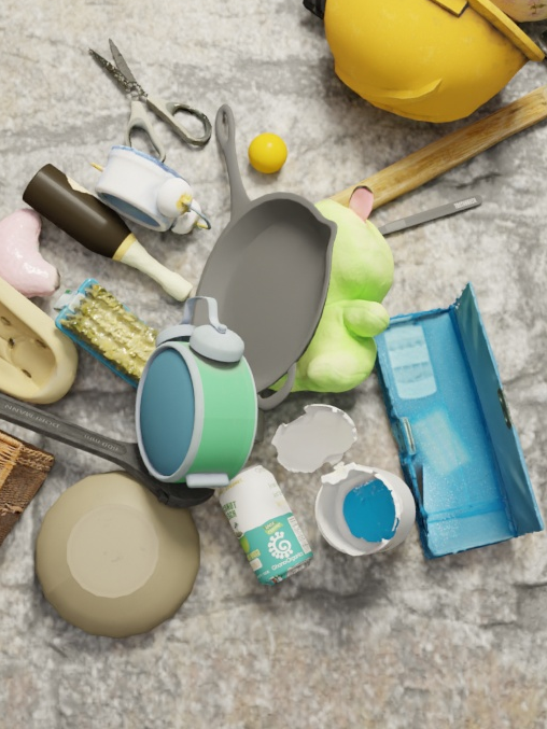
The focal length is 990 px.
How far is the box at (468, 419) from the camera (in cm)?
89.6
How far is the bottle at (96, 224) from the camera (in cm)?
96.1
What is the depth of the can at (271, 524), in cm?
89.7
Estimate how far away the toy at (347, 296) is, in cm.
92.3
